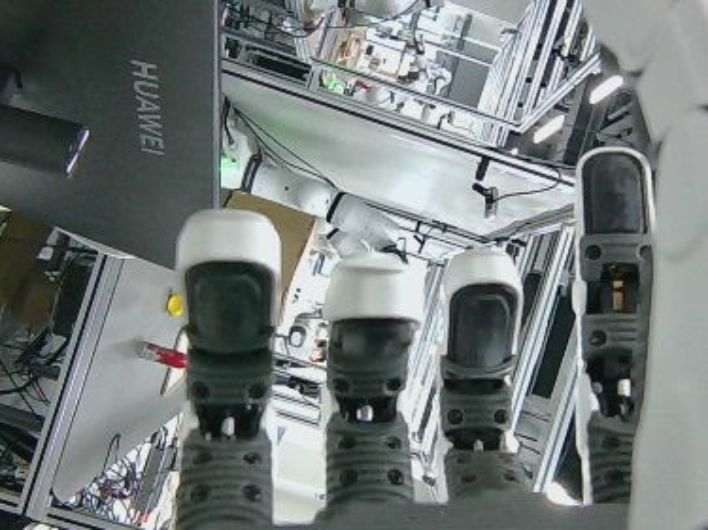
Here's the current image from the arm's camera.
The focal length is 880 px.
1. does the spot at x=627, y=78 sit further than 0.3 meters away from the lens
No
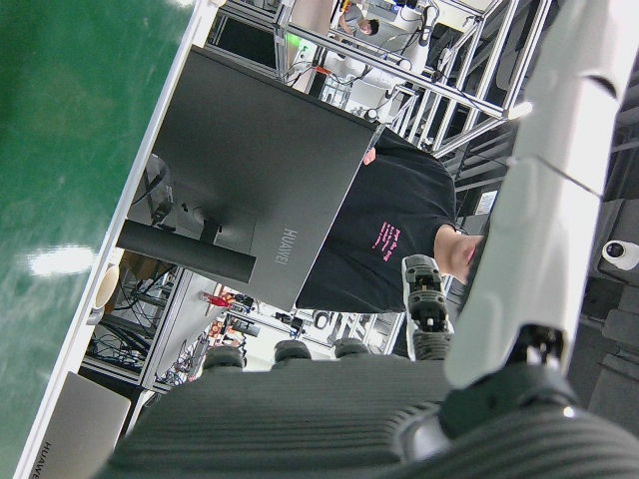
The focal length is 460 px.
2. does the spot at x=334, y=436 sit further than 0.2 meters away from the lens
No
